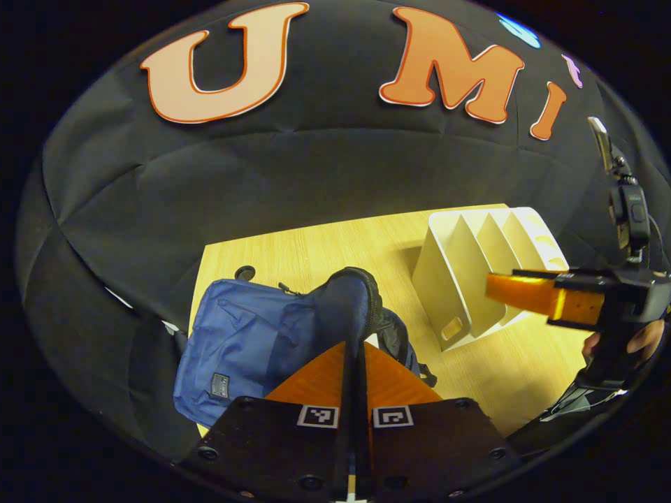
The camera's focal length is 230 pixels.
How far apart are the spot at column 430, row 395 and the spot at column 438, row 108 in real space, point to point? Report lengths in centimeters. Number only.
53.8
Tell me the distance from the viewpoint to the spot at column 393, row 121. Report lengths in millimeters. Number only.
385
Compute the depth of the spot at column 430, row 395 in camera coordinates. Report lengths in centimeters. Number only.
7.3
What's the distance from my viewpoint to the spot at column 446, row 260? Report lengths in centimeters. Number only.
35.3
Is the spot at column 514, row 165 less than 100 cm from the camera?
yep
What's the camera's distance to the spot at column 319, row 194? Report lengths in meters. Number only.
0.554
